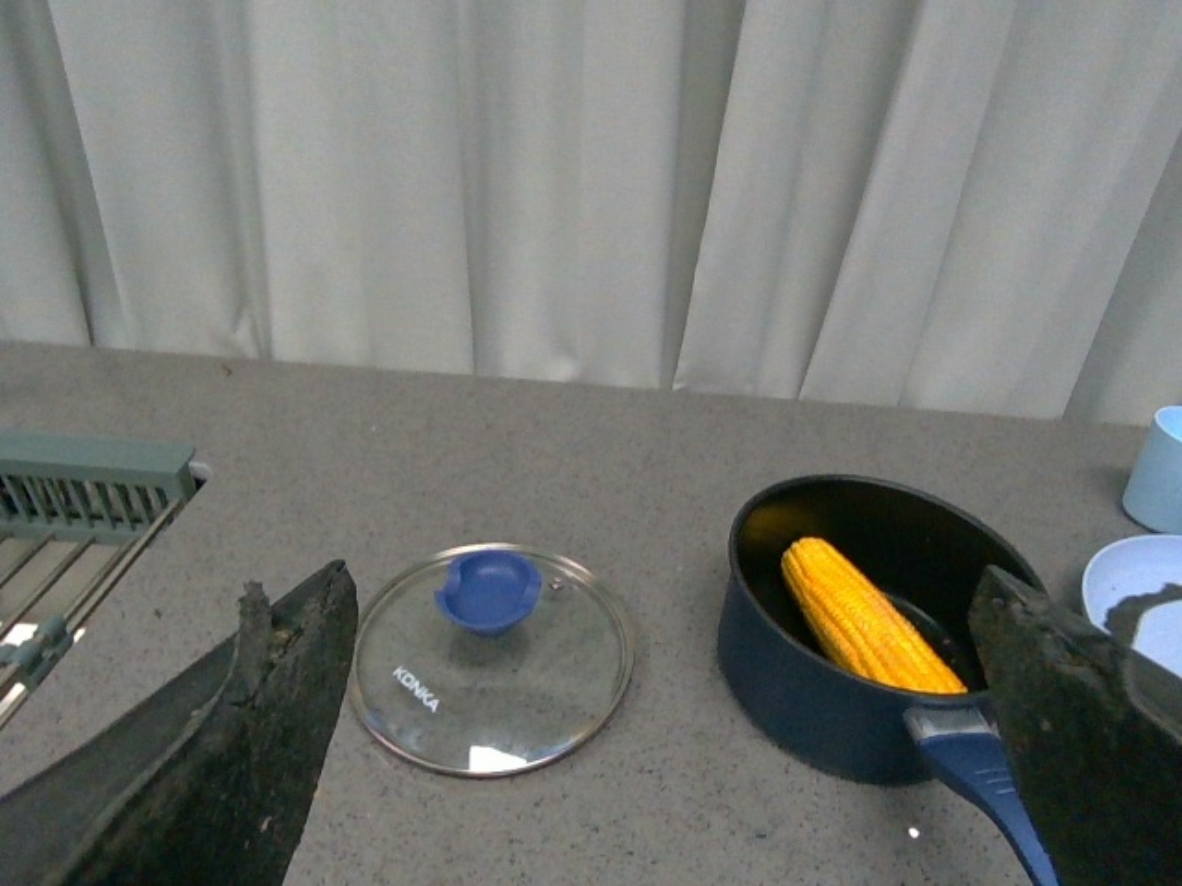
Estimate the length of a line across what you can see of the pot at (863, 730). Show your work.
True span ≈ 16.4 cm
Opposite edges: (854, 779), (985, 527)
Span in the image = sqrt((985 - 854)^2 + (779 - 527)^2) = 284 px
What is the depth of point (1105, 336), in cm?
70.3
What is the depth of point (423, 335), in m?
0.71
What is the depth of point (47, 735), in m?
0.39
